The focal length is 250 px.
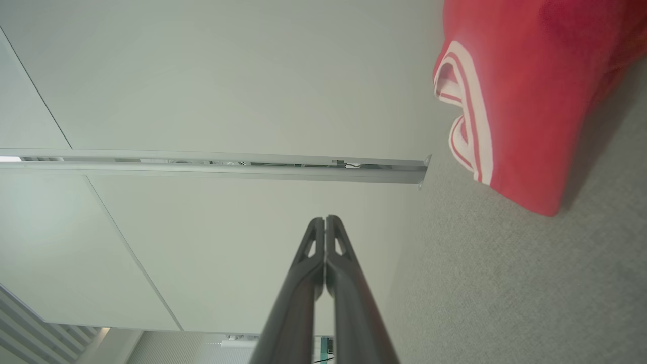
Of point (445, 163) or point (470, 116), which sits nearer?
point (470, 116)

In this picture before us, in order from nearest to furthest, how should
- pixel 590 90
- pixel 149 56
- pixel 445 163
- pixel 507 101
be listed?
pixel 590 90 → pixel 507 101 → pixel 445 163 → pixel 149 56

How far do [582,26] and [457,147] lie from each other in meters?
0.098

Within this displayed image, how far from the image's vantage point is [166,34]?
44.8 centimetres

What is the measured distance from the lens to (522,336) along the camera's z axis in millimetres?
166

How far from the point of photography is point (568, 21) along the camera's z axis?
0.102 meters

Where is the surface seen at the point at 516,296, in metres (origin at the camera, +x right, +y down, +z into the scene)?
(0.139, 0.083, 0.175)

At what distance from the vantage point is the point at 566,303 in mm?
135

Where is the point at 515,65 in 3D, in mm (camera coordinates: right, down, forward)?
(100, -60, 126)

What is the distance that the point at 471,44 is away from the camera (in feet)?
0.522

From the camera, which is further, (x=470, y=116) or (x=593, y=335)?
(x=470, y=116)

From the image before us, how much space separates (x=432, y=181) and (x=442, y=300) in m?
0.154

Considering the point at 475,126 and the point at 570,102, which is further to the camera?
the point at 475,126

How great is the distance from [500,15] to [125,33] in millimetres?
593

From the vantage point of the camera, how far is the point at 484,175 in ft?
0.568

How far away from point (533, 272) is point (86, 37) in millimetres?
739

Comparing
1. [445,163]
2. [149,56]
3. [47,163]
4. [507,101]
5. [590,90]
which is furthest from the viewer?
[47,163]

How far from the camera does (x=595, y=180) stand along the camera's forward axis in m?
0.123

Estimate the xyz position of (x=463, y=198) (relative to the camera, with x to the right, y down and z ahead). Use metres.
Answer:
(0.145, 0.018, 0.256)

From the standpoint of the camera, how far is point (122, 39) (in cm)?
45.1

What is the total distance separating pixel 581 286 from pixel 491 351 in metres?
0.111

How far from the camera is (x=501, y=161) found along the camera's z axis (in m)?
0.155

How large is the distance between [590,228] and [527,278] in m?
0.058
